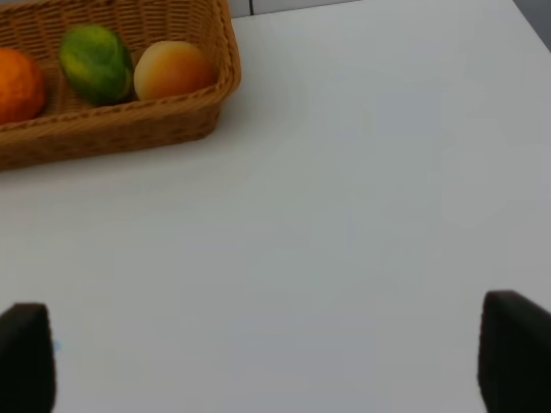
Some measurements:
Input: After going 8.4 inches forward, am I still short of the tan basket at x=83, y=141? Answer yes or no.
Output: yes
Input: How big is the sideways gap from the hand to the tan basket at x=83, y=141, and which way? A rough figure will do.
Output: 6 inches to the left
